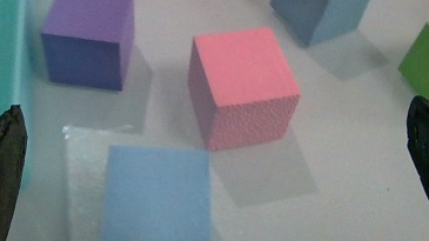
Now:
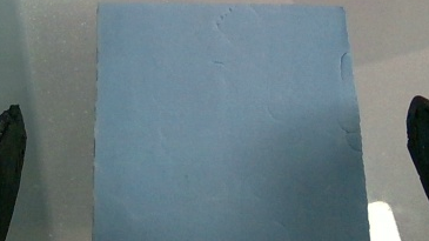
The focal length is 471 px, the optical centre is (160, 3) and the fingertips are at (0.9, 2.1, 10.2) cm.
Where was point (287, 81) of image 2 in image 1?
[182, 178]
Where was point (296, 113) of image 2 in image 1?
[184, 190]
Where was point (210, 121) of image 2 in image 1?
[150, 191]
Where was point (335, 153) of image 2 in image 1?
[198, 206]
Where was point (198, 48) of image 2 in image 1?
[147, 163]
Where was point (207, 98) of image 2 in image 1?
[149, 182]
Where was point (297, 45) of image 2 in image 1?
[188, 165]
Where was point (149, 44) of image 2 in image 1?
[128, 161]
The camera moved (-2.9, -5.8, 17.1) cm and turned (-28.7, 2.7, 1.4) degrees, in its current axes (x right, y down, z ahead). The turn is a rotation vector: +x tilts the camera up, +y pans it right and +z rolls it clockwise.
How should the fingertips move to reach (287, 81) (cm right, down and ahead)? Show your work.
Same point in image 1: (182, 178)
Lens distortion: small
Without the rotation = (182, 178) rotated by (28.7, -2.7, -1.4) degrees = (160, -66)
Shift in y = -66 - 81 = -147 px
Pixels from centre = -66 - 3 = -69 px
Depth = (focal length * move down - pixels from centre * move ahead) / shift = (471 * (-5.8) - (-69) * 17.1) / (-147) = (-2731.8 - (-1179.9)) / (-147) = -1551.9 / (-147) = 10.6 cm
Right of the camera = (x - centre x) * depth / focal length = (287 - 160) * 10.6 / 471 = 2.9 cm
Down from the camera = (y - centre y) * depth / focal length = (81 - 3) * 10.6 / 471 = 1.8 cm
Offset = (right, down, depth) - fingertips = (2.9, 1.8, 10.6) - (0.9, 2.1, 10.2) = (2.0, -0.3, 0.4) cm
Between the fingers? yes
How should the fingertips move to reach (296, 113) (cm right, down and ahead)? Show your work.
Same point in image 1: (184, 190)
Lens distortion: small
Without the rotation = (184, 190) rotated by (28.7, -2.7, -1.4) degrees = (162, -56)
Shift in y = -56 - 113 = -169 px
Pixels from centre = -56 - 3 = -59 px
Depth = (focal length * move down - pixels from centre * move ahead) / shift = (471 * (-5.8) - (-59) * 17.1) / (-169) = (-2731.8 - (-1008.9)) / (-169) = -1722.9 / (-169) = 10.2 cm
Right of the camera = (x - centre x) * depth / focal length = (296 - 160) * 10.2 / 471 = 2.9 cm
Down from the camera = (y - centre y) * depth / focal length = (113 - 3) * 10.2 / 471 = 2.4 cm
Offset = (right, down, depth) - fingertips = (2.9, 2.4, 10.2) - (0.9, 2.1, 10.2) = (2.0, 0.3, 0.0) cm
Between the fingers? maybe
